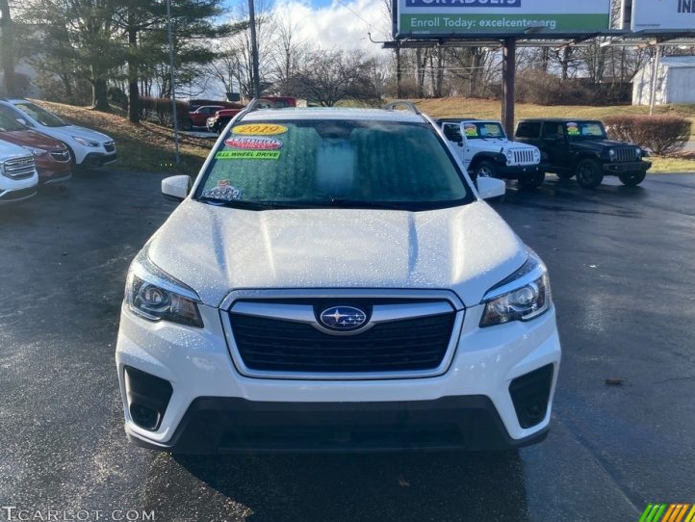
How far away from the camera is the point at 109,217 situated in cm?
1110

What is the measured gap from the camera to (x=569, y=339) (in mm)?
5520

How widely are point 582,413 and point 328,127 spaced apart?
8.24 ft

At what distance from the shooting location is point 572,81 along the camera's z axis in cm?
5955

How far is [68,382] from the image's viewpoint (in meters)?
4.50

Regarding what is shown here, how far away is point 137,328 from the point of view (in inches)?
118

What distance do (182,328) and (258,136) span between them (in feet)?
6.54

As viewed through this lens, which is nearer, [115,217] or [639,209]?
[115,217]

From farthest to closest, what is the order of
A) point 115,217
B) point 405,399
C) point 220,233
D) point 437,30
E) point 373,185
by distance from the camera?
1. point 437,30
2. point 115,217
3. point 373,185
4. point 220,233
5. point 405,399

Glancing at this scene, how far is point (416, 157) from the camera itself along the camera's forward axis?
437cm

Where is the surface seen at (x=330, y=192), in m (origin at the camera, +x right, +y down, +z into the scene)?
(-0.10, -0.42, 4.00)

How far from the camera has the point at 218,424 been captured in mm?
2766

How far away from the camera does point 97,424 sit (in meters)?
3.91

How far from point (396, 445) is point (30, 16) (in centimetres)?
2274

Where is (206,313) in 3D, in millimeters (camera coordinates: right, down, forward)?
(-604, 225, 2838)

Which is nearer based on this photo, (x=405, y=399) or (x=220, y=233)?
(x=405, y=399)

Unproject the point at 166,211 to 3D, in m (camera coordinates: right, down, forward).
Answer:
(-3.23, -0.88, 11.80)

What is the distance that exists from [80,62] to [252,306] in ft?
68.7

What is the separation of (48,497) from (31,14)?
71.5 feet

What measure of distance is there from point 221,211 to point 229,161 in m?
0.66

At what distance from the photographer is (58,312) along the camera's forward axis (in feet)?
19.9

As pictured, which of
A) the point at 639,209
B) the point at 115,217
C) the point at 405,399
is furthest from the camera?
the point at 639,209

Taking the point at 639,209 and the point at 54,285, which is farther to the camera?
the point at 639,209
